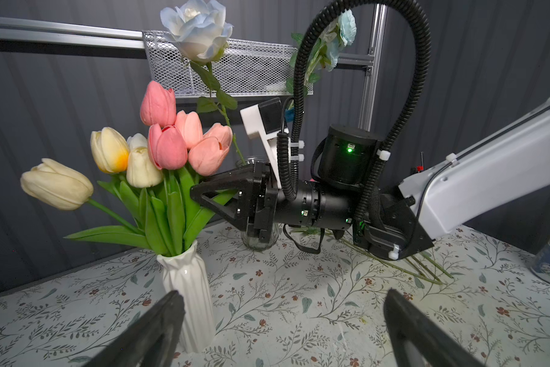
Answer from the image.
(1) What's the sideways correction so the jaws line up with the cream tulips? (in centimeters)
Solution: 19.4 cm to the left.
(2) Tell me whether the green stems sits left of the fingers.
Solution: Yep.
(3) Given the gripper's current pointing direction, how far ahead of the fingertips is the green stems? (in centimeters)
Solution: 13.6 cm.
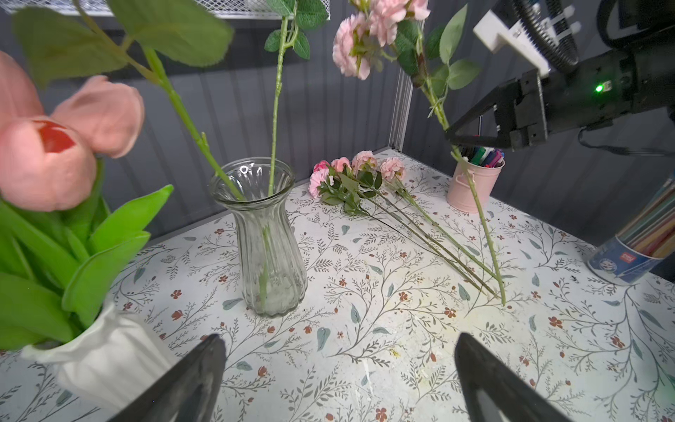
(4) What's the sideways correction so the jaws line up with the green light @ (599, 87)? (in centimeters)
Solution: 22.1 cm to the right.
(5) Given the gripper's current pointing direction, how far ahead of the fingertips is the green light @ (599, 87)? (in centimeters)
Solution: 15.8 cm.
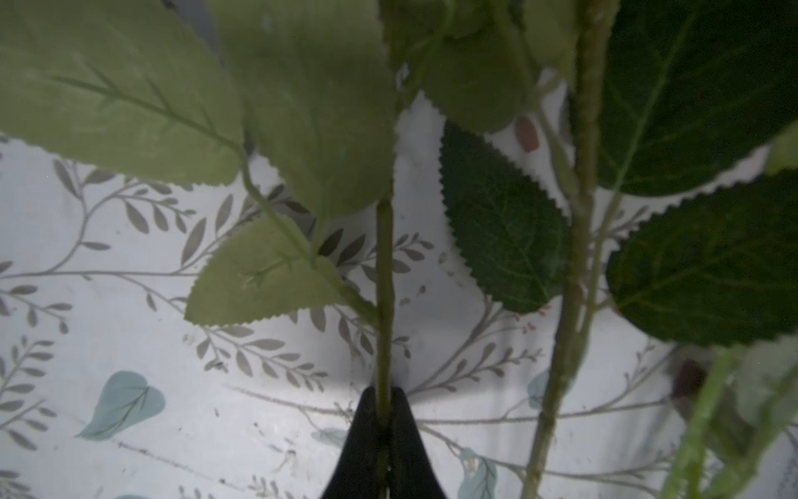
(6) Given the gripper's current pointing direction, how far ahead of the fingertips is the thin green stem @ (384, 259)? (in centimeters)
Solution: 1.1 cm.
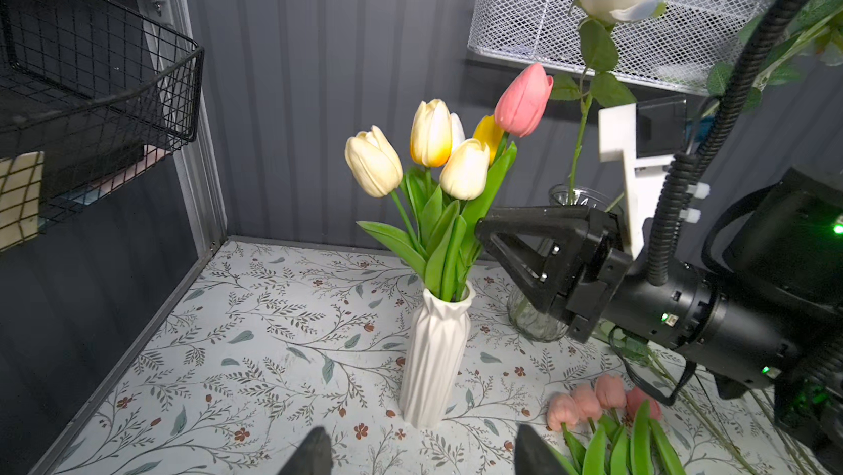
(7) Given the gripper's current pointing direction, how far ahead of the fingertips is the white ribbed vase? (in centimeters)
Solution: 19.2 cm.
